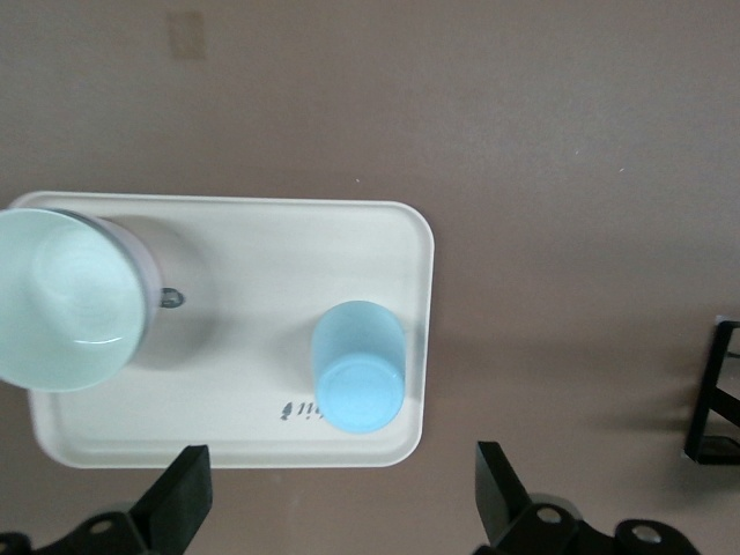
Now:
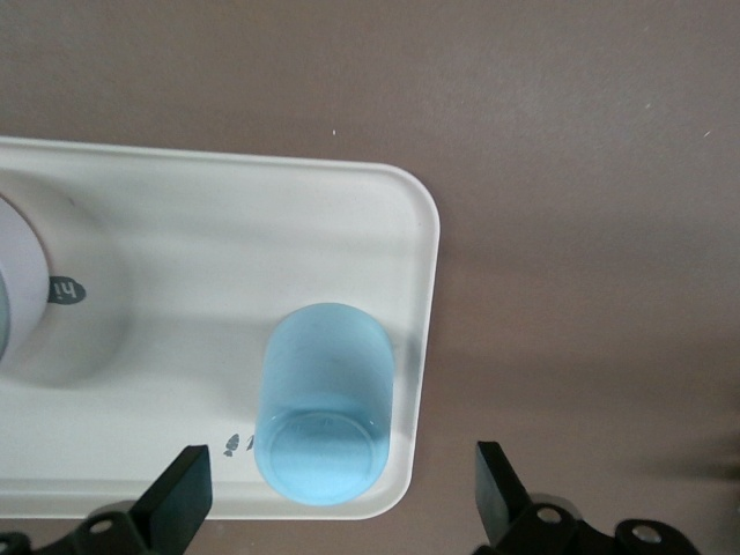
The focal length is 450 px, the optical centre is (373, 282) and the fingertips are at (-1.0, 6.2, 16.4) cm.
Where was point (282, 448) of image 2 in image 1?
[333, 391]
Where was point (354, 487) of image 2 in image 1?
[382, 418]
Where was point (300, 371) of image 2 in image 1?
[341, 343]
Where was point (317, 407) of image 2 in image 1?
[355, 362]
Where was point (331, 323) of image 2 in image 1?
[359, 312]
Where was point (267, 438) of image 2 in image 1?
[323, 385]
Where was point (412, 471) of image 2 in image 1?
[422, 428]
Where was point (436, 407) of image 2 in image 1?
[438, 377]
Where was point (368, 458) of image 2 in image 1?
[390, 393]
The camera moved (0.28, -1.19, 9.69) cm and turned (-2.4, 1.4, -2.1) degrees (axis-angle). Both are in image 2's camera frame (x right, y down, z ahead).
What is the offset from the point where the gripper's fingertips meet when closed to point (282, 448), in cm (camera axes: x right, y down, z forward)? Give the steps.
Same point in image 1: (333, 391)
Lens distortion: small
Without the rotation = (333, 391) rotated by (2.4, -1.4, 2.1) degrees = (319, 370)
Shift in y = 370 − 448 = -78 px
Pixels from centre = 370 − 282 = 88 px
Depth = (focal length × move down − pixels from centre × move ahead) ÷ shift = (450 × (-1.19) − 88 × 9.69) ÷ (-78) = (-535.5 − 852.72) ÷ (-78) = -1388.22 ÷ (-78) = 17.8 cm
Right of the camera = (x − centre x) × depth ÷ focal length = (282 − 373) × 17.8 ÷ 450 = -3.6 cm
Down from the camera = (y − centre y) × depth ÷ focal length = (448 − 282) × 17.8 ÷ 450 = 6.6 cm
Offset = (right, down, depth) − fingertips = (-3.6, 6.6, 17.8) − (-1.0, 6.2, 16.4) = (-2.6, 0.4, 1.4) cm
If I closed now, would that point be between the fingertips? maybe
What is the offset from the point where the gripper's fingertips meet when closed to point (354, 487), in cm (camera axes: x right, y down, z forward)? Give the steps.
Same point in image 1: (382, 418)
Lens distortion: small
Without the rotation = (382, 418) rotated by (2.4, -1.4, 2.1) degrees = (366, 398)
Shift in y = 398 − 487 = -89 px
Pixels from centre = 398 − 282 = 116 px
Depth = (focal length × move down − pixels from centre × move ahead) ÷ shift = (450 × (-1.19) − 116 × 9.69) ÷ (-89) = (-535.5 − 1124.04) ÷ (-89) = -1659.54 ÷ (-89) = 18.6 cm
Right of the camera = (x − centre x) × depth ÷ focal length = (354 − 373) × 18.6 ÷ 450 = -0.8 cm
Down from the camera = (y − centre y) × depth ÷ focal length = (487 − 282) × 18.6 ÷ 450 = 8.5 cm
Offset = (right, down, depth) − fingertips = (-0.8, 8.5, 18.6) − (-1.0, 6.2, 16.4) = (0.2, 2.3, 2.2) cm
If I closed now, would that point be between the fingertips? no
